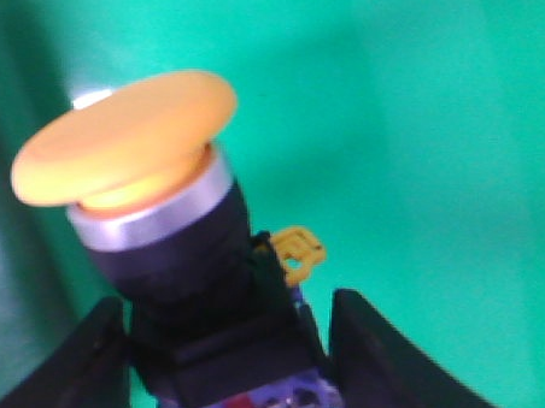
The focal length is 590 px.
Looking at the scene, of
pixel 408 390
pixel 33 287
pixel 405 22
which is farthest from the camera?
pixel 405 22

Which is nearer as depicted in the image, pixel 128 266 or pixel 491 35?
pixel 128 266

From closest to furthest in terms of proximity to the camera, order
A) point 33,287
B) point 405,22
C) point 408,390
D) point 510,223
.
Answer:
point 408,390, point 33,287, point 405,22, point 510,223

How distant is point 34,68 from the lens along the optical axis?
203mm

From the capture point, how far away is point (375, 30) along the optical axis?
0.743 ft

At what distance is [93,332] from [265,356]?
0.093 feet

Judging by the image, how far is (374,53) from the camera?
0.749 feet

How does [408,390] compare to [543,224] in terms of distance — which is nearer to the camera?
[408,390]

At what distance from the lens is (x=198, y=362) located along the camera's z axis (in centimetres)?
9.6

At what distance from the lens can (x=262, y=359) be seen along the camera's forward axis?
9.8 centimetres

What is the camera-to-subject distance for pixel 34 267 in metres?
0.164

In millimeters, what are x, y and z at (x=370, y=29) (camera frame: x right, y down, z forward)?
(37, -66, 226)

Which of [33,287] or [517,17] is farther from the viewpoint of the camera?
[517,17]

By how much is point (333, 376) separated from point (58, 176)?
1.95 inches

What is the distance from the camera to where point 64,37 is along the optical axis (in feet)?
0.669

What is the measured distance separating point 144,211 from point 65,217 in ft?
0.336

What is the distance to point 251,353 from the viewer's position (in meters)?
0.097

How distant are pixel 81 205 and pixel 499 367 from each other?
222mm

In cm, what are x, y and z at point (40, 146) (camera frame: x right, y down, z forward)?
(-3.8, -0.9, 9.4)

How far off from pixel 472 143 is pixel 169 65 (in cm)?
12.3

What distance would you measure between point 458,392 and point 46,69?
178mm

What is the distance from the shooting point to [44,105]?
0.206 metres

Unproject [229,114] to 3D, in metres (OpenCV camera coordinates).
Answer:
(-0.007, -0.015, 0.101)
